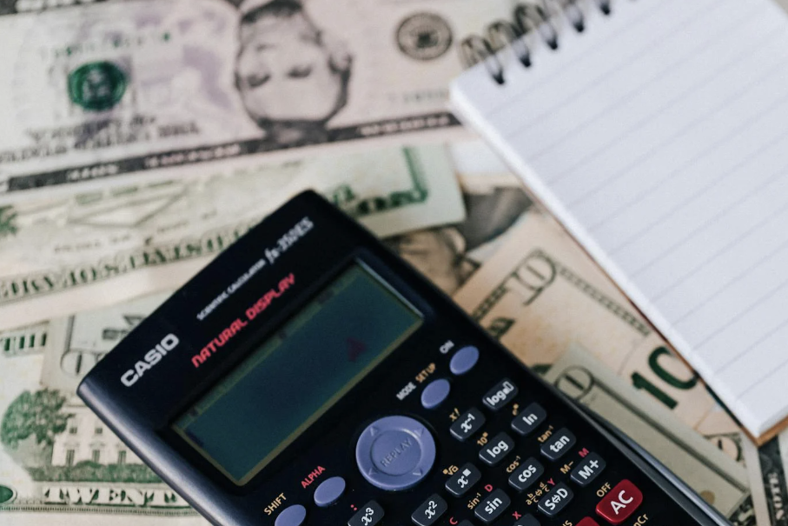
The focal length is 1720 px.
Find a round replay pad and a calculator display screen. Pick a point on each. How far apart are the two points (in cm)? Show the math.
Round replay pad: at (395, 453), depth ≈ 41.2 cm
Calculator display screen: at (298, 375), depth ≈ 42.1 cm
Gap across the image ≈ 3.1 cm
Depth gap = 42.1 − 41.2 = 0.9 cm
Straight-line distance = √(gap across the image² + depth gap²) = √(3.1² + 0.9²) = 3.2 cm
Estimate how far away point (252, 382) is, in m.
0.420
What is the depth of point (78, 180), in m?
0.473
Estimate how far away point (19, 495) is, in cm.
44.2
